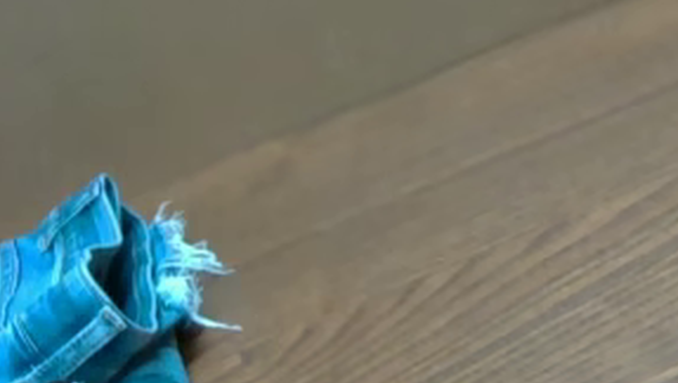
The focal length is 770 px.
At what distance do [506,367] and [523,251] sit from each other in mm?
79

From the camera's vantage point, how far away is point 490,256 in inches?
15.76

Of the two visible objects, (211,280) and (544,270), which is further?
(211,280)

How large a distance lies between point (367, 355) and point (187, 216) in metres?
0.249

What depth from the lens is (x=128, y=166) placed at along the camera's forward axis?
2.119 ft

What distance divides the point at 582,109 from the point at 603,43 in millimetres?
96

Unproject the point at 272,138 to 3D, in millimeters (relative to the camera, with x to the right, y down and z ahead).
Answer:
(-51, -44, 642)

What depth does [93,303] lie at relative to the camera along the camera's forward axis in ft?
1.181

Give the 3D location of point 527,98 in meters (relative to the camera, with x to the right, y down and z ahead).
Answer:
(0.134, -0.066, 0.526)

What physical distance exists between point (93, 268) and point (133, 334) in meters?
0.048

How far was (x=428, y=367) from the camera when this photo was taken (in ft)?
1.161

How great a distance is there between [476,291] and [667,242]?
0.097 metres

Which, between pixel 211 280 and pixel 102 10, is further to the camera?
pixel 102 10

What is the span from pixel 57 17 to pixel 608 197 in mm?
412

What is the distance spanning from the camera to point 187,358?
1.446ft

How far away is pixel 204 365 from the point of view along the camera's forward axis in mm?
429

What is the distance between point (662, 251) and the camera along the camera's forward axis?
0.348 metres

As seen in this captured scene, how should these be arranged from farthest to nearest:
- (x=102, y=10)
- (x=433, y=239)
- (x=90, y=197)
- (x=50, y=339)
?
(x=102, y=10)
(x=90, y=197)
(x=433, y=239)
(x=50, y=339)

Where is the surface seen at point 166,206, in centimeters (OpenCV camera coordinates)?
(-12.7, 1.1, 61.3)

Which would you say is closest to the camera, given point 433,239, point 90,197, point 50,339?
point 50,339

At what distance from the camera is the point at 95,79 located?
61.0 centimetres

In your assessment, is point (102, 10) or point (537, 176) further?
point (102, 10)

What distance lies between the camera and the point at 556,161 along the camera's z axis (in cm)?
44.5
